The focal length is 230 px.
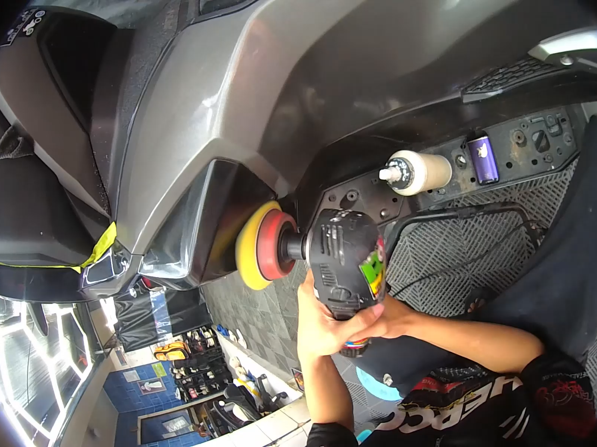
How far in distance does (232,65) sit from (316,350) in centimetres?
29.5

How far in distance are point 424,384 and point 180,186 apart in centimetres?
42.8

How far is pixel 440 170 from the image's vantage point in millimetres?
301

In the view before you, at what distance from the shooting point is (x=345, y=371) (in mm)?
1020

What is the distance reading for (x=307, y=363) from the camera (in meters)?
0.265

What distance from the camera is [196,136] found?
0.434 feet

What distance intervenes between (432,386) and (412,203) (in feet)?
1.105

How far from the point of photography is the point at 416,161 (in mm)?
264

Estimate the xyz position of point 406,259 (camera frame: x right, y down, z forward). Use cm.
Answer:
(37.3, 12.5, 72.8)

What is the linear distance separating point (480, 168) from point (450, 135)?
7.8cm

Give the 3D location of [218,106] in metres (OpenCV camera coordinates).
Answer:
(-0.050, -0.072, 0.122)

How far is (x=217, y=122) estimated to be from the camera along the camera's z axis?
0.127 metres

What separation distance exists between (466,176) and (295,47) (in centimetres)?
36.0

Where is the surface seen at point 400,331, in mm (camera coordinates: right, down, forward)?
(136, 144, 261)

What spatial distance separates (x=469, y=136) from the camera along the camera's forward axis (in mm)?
285

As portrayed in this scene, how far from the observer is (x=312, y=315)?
253 millimetres

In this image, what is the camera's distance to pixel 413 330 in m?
0.260
